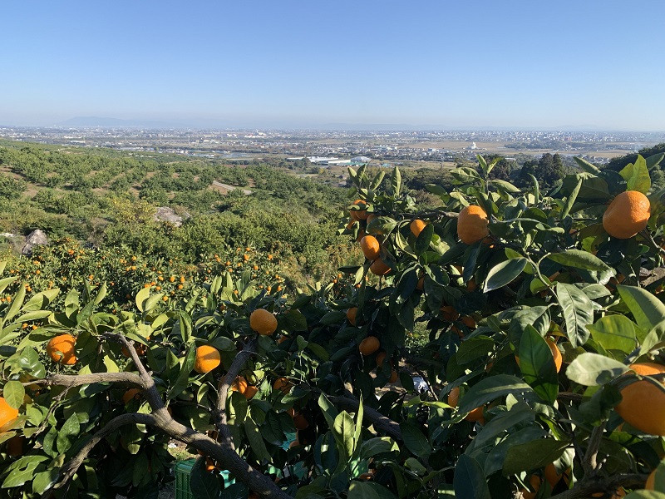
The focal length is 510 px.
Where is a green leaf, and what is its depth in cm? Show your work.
Location: (538, 365)
Opposite edges: (526, 327), (550, 402)
Span in the image = √((550 − 526)² + (402 − 327)²) = 79 px
True span ≈ 10.8 cm
Depth = focal length × true span ÷ span in the image = 510 × 10.8 ÷ 79 = 69.7 cm
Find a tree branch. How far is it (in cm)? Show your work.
Location: (89, 379)
Opposite edges: (23, 383), (140, 378)
Span in the image = √((140 − 23)² + (383 − 378)²) = 117 px
True span ≈ 25.4 cm
Depth = focal length × true span ÷ span in the image = 510 × 25.4 ÷ 117 = 110.7 cm
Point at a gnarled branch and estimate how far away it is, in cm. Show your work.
Location: (228, 385)
Opposite edges: (219, 434), (250, 340)
Span in the image = √((250 − 219)² + (434 − 340)²) = 99 px
True span ≈ 24.6 cm
Depth = focal length × true span ÷ span in the image = 510 × 24.6 ÷ 99 = 126.7 cm
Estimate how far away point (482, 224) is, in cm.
121.2
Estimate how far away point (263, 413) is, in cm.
129.8
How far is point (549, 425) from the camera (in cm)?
67.4
